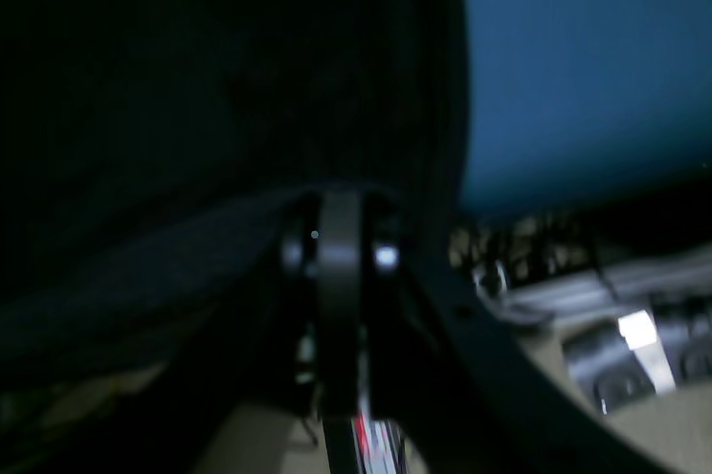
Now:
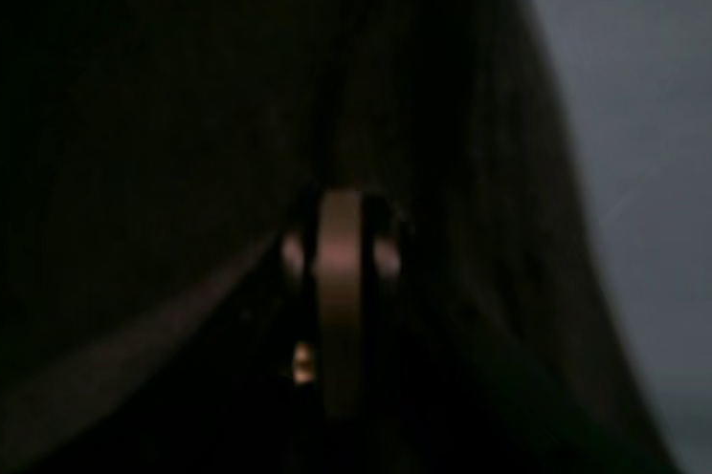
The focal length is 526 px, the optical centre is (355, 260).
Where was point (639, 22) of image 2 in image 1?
out of view
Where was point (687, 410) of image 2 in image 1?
out of view
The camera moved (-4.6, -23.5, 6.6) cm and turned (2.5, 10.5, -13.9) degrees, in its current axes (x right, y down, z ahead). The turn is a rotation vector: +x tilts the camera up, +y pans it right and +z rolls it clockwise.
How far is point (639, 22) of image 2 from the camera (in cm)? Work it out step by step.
In image 1: out of view, so can't triangulate
Depth ~ 15.0 cm
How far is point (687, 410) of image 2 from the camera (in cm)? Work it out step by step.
In image 1: out of view, so can't triangulate
Depth ~ 13.4 cm
